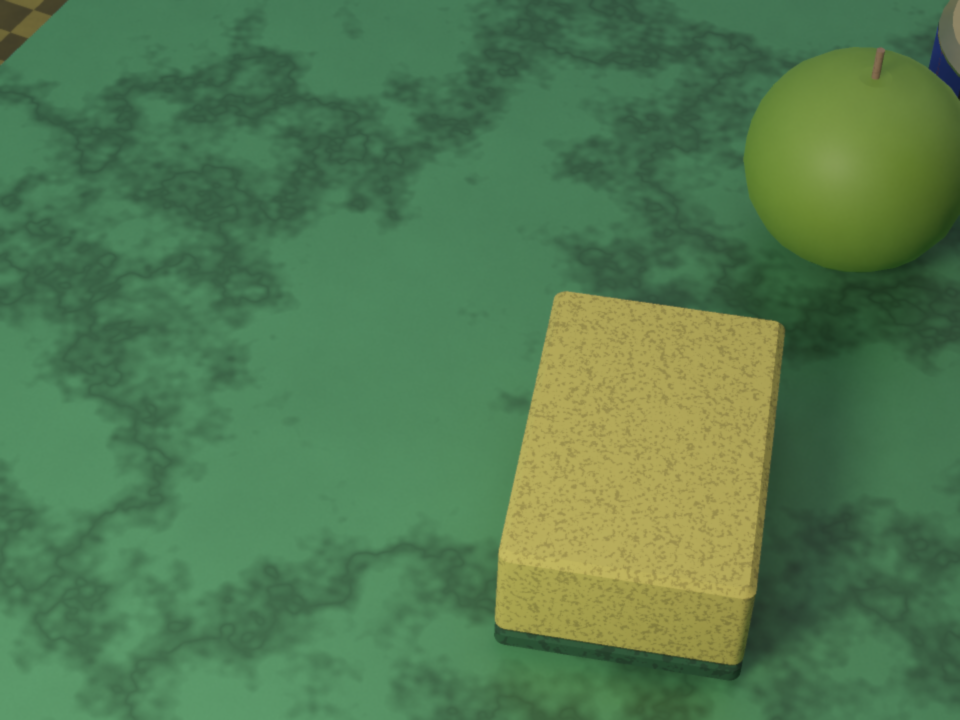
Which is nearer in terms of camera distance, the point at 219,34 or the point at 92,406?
the point at 92,406

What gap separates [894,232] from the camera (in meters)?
0.66

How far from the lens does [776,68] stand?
0.77 m

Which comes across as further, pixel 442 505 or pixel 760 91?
pixel 760 91

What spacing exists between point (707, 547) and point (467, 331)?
5.36 inches

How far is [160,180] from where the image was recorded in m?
0.71

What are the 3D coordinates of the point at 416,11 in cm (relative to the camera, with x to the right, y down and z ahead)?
(-2.3, -12.5, 78.3)

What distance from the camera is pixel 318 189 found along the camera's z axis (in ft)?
2.34

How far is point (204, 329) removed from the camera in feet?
2.19

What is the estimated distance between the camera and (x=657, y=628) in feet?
1.87

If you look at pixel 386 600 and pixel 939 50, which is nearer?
pixel 386 600

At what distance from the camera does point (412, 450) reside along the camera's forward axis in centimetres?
63.5

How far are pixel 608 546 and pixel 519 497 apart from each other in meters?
0.03

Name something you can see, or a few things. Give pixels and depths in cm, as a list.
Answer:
- sponge (642, 487): 57.7 cm

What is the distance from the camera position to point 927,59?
772mm

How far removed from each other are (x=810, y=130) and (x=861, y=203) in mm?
27

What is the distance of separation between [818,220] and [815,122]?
29 mm

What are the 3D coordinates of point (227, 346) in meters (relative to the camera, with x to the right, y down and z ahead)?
(-0.077, -0.004, 0.662)
